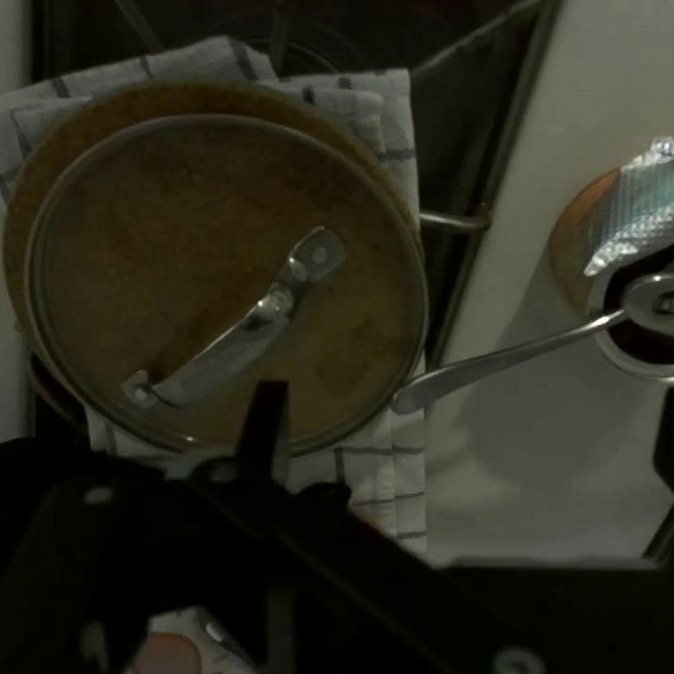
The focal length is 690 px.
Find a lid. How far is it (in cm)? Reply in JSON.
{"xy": [178, 212], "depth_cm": 27.4}
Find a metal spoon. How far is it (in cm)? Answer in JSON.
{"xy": [428, 387], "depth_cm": 31.8}
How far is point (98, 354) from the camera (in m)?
0.305
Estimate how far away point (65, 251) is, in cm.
27.9
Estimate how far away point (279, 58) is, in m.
0.304
